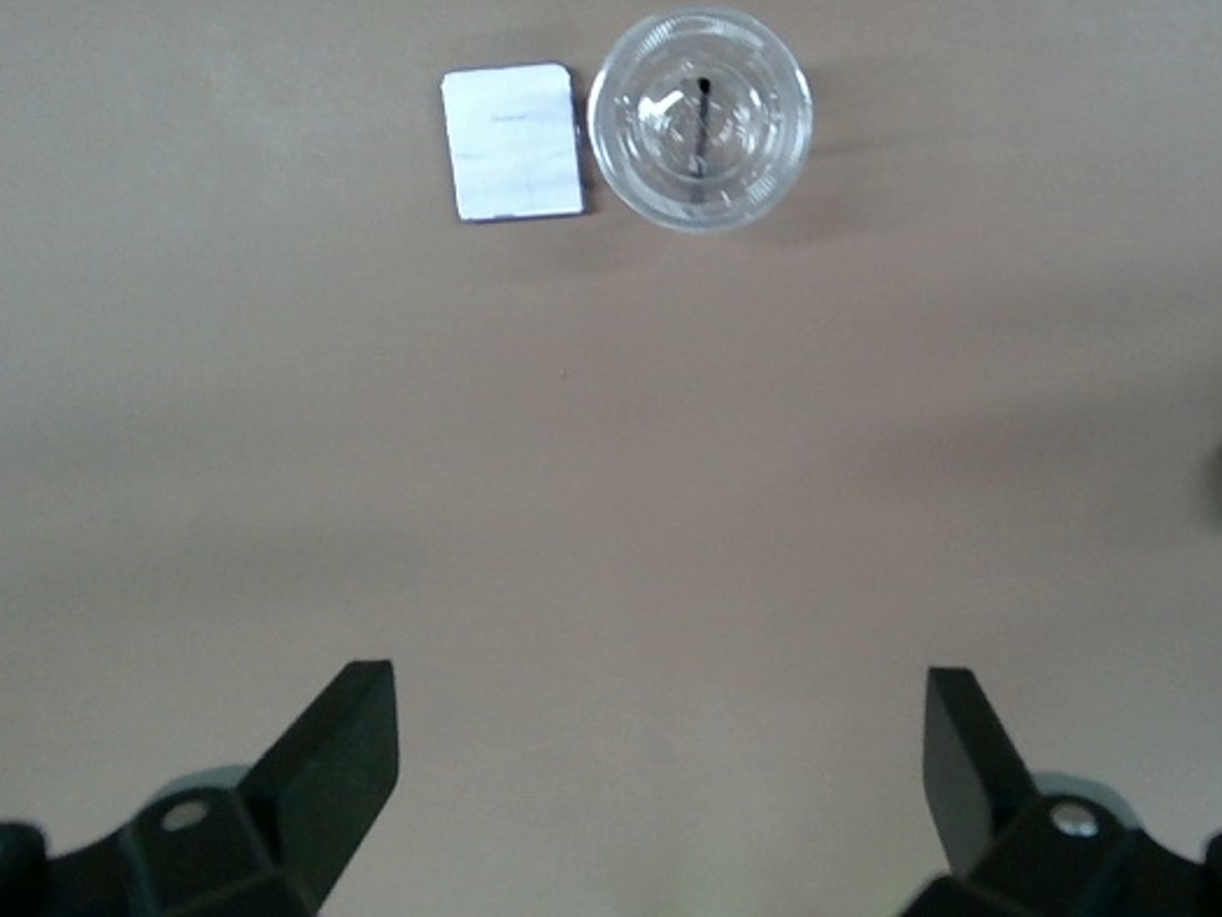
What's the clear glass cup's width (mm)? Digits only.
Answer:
101
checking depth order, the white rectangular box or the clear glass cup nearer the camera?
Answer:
clear glass cup
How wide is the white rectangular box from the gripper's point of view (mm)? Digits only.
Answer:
73
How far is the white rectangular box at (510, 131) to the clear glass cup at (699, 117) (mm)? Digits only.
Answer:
173
